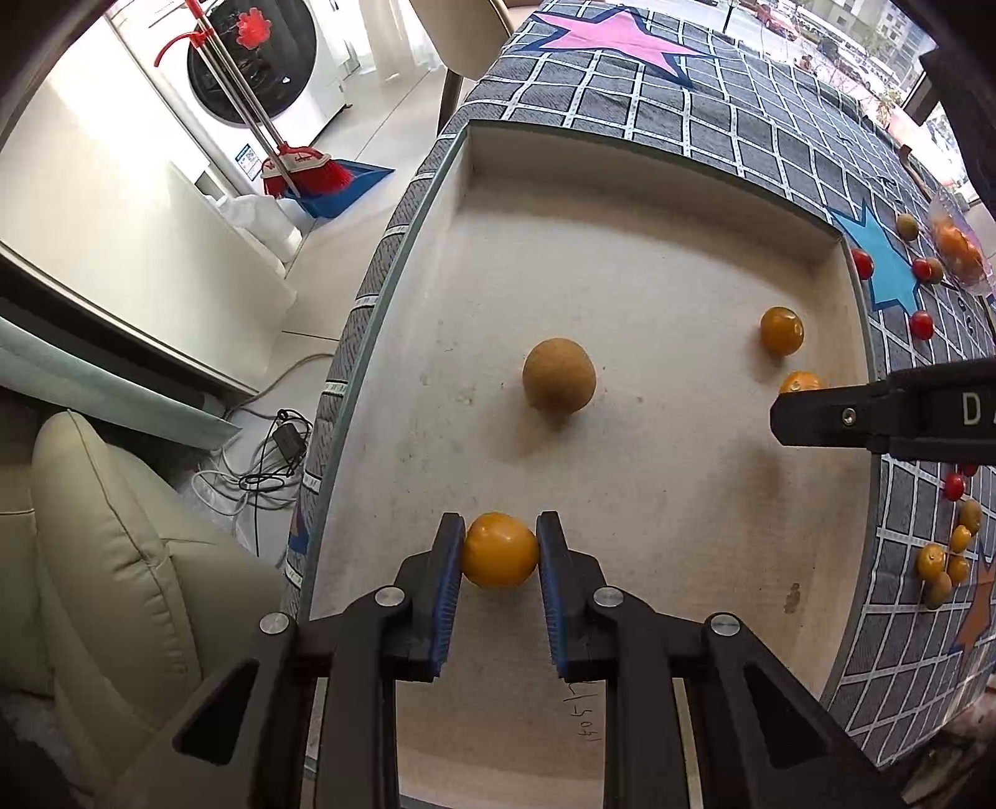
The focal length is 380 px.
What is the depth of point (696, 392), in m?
0.14
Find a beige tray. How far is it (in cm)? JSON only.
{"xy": [648, 257], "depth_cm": 15.8}
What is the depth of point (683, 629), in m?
0.07
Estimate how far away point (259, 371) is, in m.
0.74
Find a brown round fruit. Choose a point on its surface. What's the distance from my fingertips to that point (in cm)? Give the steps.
Where the fingertips would meet: at (500, 524), depth ≈ 13.1 cm
Brown round fruit: at (558, 372), depth ≈ 12.3 cm
Ahead = object depth − fingertip depth = 12.3 − 13.1 = -0.8 cm
Right of the fingertips ≈ 1.9 cm
Down from the fingertips ≈ -5.2 cm
Total distance = √(ahead² + right² + down²) = √((-0.8)² + 1.9² + (-5.2)²) = 5.6 cm
